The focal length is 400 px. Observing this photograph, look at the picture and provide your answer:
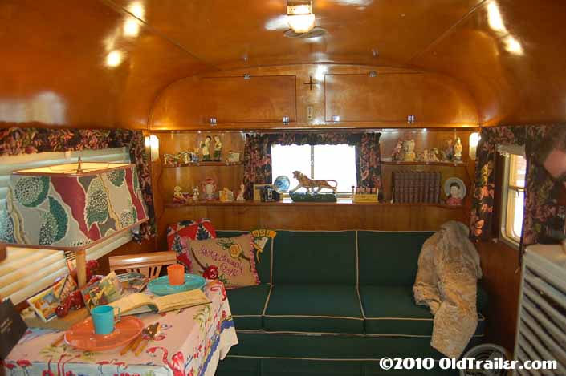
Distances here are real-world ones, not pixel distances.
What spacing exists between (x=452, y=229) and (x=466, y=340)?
37.4 inches

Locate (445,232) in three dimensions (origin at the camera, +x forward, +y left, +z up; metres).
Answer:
(3.34, -1.35, -0.37)

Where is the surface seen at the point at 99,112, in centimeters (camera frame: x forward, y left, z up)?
(274, 126, 52)

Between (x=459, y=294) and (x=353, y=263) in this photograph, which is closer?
(x=459, y=294)

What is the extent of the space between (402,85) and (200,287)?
2530 mm

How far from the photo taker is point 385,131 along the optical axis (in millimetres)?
3643

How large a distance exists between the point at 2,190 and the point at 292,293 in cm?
211

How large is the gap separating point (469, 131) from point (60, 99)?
3.18 metres

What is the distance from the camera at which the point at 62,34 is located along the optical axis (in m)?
1.85

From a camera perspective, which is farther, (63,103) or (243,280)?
(243,280)

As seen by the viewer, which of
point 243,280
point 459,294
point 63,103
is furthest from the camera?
point 243,280

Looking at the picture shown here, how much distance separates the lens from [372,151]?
363 centimetres

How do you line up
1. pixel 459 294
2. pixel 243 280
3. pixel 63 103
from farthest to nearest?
pixel 243 280, pixel 459 294, pixel 63 103

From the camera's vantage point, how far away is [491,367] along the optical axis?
8.91 ft

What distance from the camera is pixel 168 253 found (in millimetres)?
2734

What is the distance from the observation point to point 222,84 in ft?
11.9

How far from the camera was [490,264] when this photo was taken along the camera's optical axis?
315 centimetres

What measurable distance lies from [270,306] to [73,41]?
84.2 inches

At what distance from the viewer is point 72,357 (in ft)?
4.65

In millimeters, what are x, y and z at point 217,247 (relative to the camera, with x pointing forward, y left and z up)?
(3432, 558, -510)

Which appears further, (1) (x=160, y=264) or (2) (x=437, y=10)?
(1) (x=160, y=264)

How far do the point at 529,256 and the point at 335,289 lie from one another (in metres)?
1.58

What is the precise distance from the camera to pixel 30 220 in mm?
1427
